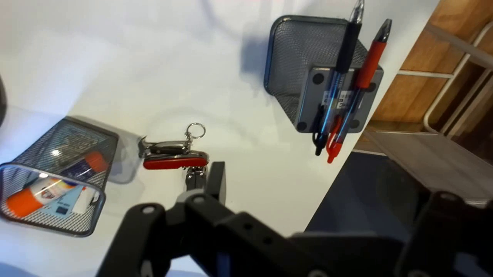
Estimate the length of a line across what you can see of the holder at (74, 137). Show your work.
Real span ≈ 13.5 cm
Edges: (41, 227), (68, 117)
Apparent span = √((68 − 41)² + (227 − 117)²) = 113 px
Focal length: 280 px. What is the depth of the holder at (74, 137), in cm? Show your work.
Depth = focal length × real span ÷ apparent span = 280 × 13.5 ÷ 113 = 33.5 cm
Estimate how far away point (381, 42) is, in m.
0.214
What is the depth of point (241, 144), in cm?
41.6
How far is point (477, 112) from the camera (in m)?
1.282
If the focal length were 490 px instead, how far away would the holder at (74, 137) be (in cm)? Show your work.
Depth = focal length × real span ÷ apparent span = 490 × 13.5 ÷ 113 = 58.5 cm
